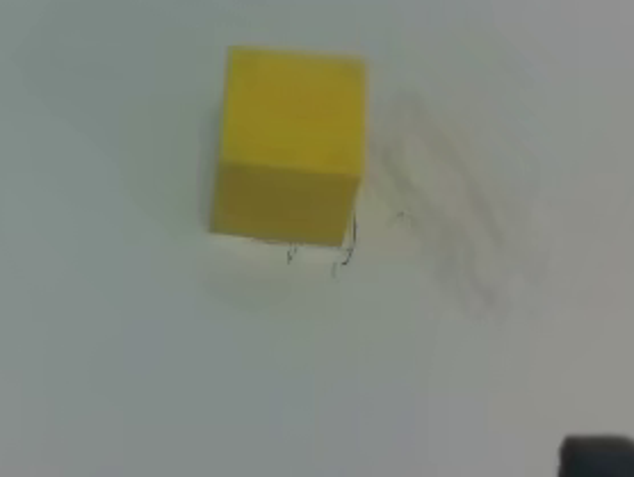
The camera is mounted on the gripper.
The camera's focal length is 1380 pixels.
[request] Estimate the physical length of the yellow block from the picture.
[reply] around 5.6cm
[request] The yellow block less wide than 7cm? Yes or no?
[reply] yes
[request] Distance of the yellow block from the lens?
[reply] around 37.4cm
